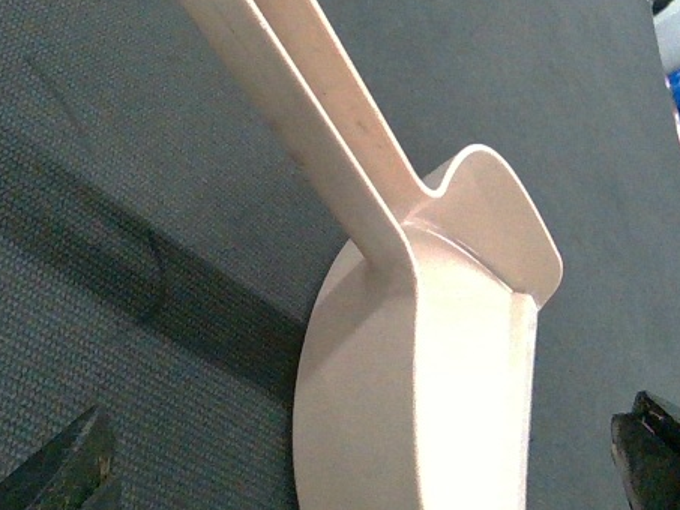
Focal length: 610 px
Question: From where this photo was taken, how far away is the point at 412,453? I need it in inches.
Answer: I'd estimate 5.9 in.

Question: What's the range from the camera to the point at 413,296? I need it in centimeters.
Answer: That's 16.4 cm.

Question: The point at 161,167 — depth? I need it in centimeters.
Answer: Looks like 20.5 cm.

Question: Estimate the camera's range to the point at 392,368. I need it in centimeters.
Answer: Close to 16.2 cm.

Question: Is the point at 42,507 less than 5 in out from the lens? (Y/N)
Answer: Y.

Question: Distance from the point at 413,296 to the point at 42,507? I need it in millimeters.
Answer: approx 108 mm

